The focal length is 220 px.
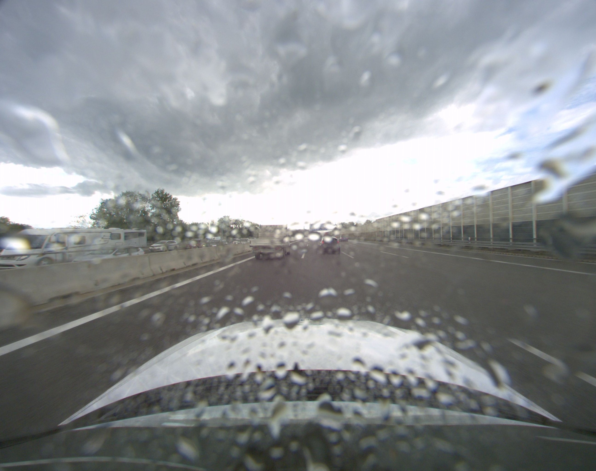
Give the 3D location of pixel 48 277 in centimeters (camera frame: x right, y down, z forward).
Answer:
(-586, 100, 515)

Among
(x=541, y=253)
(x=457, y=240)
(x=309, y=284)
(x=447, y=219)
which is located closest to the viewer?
(x=309, y=284)

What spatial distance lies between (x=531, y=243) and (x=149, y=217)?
285 ft

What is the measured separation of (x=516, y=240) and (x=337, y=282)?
65.9 ft

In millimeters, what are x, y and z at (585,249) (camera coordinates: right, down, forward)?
(16164, 873, 12696)

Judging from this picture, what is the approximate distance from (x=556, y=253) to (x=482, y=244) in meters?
5.23

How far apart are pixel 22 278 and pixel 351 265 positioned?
10.8 metres

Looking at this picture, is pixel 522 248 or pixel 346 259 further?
pixel 522 248

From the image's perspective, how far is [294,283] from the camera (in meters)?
7.21

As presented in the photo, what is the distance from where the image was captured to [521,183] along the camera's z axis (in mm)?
17989

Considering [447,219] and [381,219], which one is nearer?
[447,219]

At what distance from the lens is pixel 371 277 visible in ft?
26.8

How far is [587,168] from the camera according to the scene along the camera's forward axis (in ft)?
44.9

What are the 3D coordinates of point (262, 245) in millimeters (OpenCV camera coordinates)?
(-2135, 576, 11959)

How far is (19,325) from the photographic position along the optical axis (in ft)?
13.1

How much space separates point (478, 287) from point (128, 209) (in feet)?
301

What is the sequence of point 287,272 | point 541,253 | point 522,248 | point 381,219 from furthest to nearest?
point 381,219 → point 522,248 → point 541,253 → point 287,272

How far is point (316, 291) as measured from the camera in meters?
6.14

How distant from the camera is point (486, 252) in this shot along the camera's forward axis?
19.1 meters

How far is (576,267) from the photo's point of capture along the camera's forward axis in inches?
392

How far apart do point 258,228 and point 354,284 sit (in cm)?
927

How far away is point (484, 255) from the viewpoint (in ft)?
52.3

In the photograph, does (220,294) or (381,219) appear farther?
(381,219)
